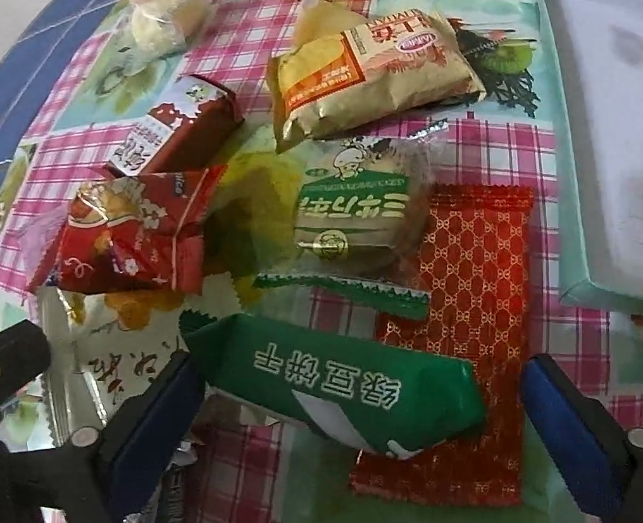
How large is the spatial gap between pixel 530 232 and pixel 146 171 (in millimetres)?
171

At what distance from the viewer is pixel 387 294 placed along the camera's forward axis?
12.3 centimetres

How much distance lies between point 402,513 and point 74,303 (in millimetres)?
141

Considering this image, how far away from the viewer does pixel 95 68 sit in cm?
26.5

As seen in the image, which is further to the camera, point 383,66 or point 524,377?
point 383,66

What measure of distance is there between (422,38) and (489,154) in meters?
0.060

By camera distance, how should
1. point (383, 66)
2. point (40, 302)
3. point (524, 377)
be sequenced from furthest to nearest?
point (383, 66)
point (40, 302)
point (524, 377)

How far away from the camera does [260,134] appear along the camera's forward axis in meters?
0.189

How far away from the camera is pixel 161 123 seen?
17.5 cm

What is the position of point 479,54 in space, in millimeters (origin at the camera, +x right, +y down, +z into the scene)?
(86, -115, 182)

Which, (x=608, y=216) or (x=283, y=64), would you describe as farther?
(x=283, y=64)

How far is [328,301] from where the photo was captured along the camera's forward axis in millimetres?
150

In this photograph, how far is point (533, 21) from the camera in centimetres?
18.4

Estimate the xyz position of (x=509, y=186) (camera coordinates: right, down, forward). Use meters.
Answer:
(0.073, -0.029, 0.137)

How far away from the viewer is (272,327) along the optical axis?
102 millimetres

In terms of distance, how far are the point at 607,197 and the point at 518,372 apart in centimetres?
9.0

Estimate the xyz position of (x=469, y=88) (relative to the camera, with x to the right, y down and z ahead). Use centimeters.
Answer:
(6.6, -7.8, 15.4)

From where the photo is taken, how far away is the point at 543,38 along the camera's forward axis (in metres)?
0.160

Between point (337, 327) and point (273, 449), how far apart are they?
53mm

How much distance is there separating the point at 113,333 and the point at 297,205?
83 mm

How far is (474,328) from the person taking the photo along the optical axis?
0.123 m

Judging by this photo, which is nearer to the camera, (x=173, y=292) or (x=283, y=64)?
(x=173, y=292)

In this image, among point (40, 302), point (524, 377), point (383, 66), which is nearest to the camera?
point (524, 377)
